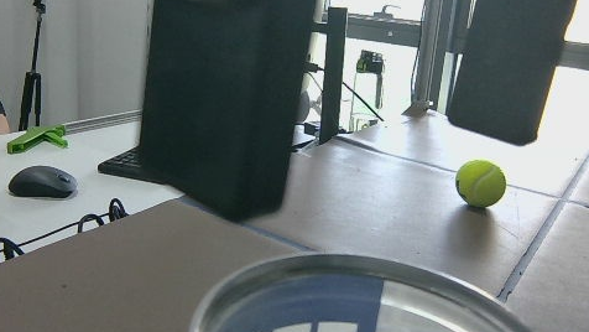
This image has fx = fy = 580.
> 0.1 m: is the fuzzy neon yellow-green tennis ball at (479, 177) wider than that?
Nope.
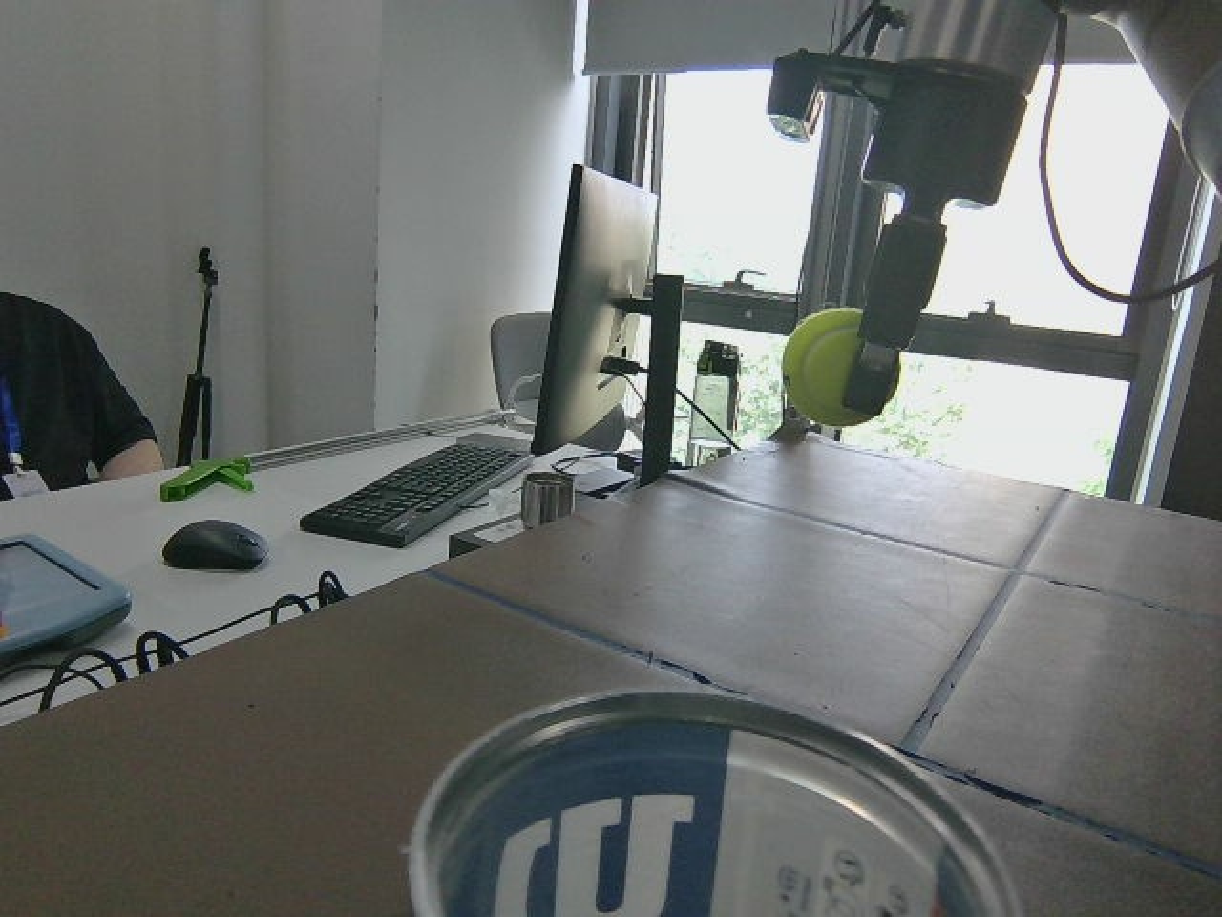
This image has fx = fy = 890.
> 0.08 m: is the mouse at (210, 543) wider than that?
Nope.
